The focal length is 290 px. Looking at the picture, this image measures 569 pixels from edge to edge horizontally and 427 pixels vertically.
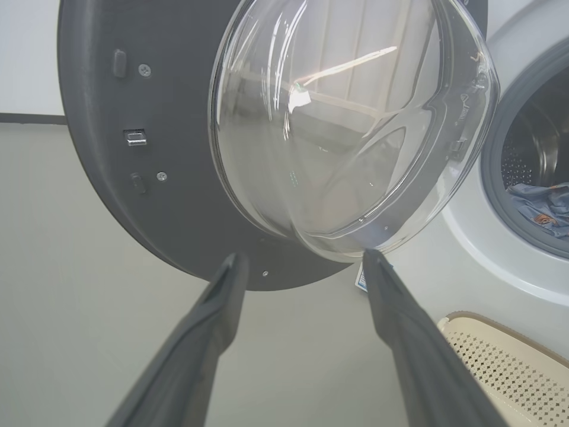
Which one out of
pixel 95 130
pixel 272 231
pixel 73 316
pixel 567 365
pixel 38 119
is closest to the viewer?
pixel 95 130

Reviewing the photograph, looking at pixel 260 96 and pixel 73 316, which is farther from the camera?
pixel 73 316

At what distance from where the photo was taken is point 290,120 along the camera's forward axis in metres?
0.200

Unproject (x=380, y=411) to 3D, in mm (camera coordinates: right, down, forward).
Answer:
(164, 338, 483)

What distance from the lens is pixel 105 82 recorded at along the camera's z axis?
16.4 cm

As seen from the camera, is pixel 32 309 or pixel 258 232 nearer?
pixel 258 232

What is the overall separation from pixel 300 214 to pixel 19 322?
645 millimetres

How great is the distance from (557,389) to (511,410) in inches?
3.68

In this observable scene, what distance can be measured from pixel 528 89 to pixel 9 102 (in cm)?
158.8

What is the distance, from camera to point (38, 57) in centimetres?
104.4

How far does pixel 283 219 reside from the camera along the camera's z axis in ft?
0.764

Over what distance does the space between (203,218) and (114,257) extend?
60.9 cm

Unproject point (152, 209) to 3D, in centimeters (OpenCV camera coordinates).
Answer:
(-9.0, -0.3, 20.9)

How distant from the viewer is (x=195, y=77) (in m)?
0.179

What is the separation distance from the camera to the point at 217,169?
0.695 feet

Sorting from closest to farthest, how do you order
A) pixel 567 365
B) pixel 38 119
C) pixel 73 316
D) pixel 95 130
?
pixel 95 130
pixel 567 365
pixel 73 316
pixel 38 119

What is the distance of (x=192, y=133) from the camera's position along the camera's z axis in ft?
0.639

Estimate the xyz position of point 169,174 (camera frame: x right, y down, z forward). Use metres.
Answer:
(-0.076, -0.026, 0.201)

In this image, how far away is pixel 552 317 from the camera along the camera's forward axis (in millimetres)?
433

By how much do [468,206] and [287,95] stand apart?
42.1 cm

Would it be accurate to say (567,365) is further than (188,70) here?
Yes

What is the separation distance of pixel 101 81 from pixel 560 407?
753 millimetres

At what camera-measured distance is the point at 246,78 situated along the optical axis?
18.7 centimetres
